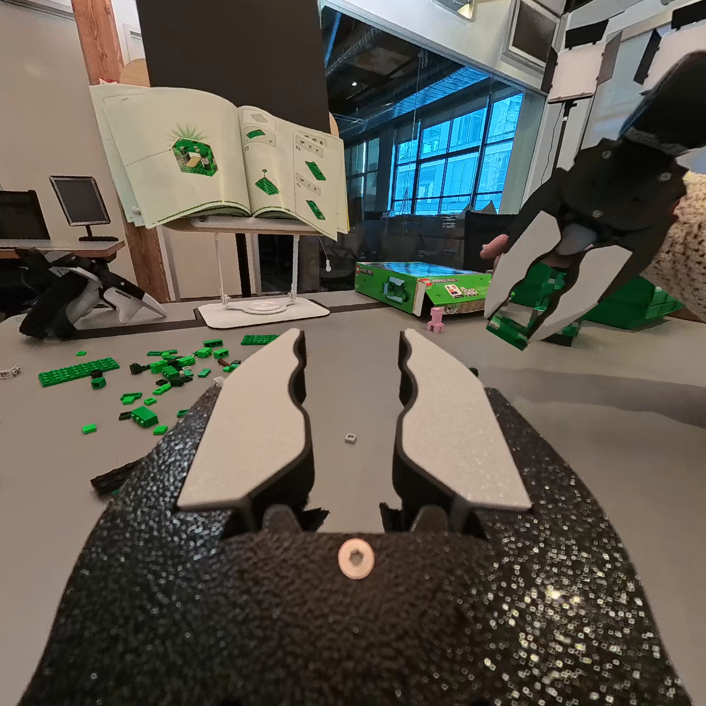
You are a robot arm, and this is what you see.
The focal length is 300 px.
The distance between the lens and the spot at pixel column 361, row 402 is 0.303 m.
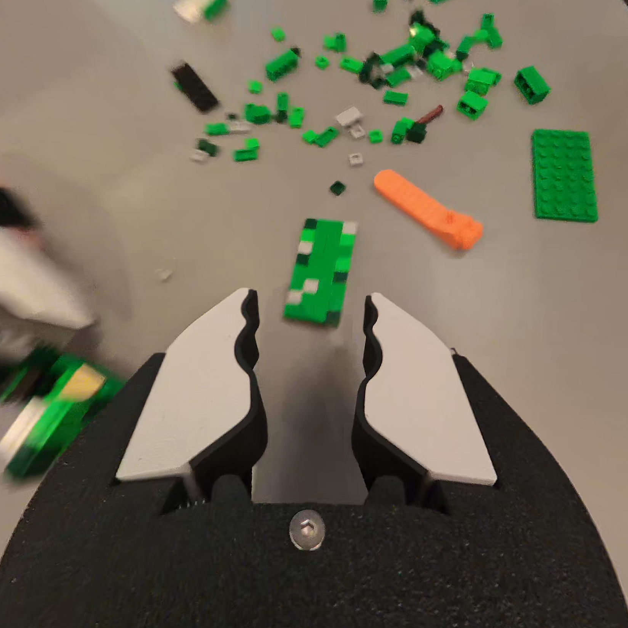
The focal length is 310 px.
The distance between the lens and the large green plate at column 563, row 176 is 0.191 m.
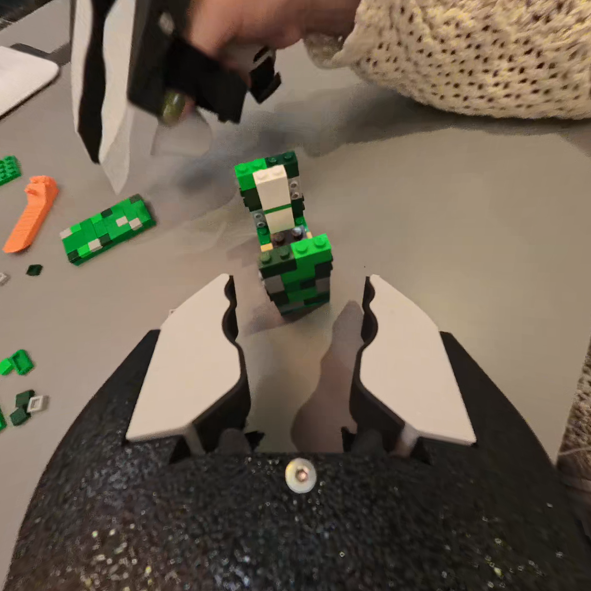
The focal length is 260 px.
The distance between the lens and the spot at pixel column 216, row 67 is 0.138 m.
